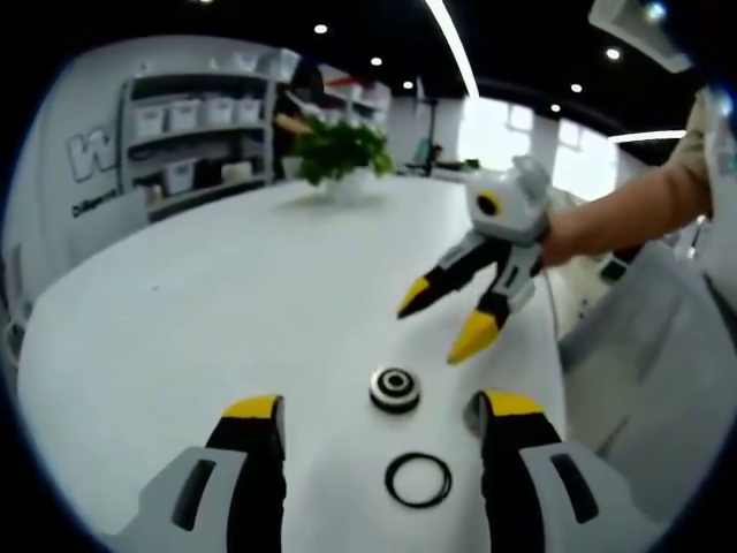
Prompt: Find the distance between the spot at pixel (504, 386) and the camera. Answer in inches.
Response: about 8.0 inches

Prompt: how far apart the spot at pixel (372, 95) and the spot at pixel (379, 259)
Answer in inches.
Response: about 166.6 inches

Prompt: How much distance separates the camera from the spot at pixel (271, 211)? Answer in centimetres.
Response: about 67.2 centimetres

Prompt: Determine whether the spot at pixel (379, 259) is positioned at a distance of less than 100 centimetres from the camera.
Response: yes

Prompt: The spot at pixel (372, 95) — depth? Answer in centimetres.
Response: about 326.0 centimetres

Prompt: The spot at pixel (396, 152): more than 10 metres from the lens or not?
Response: no

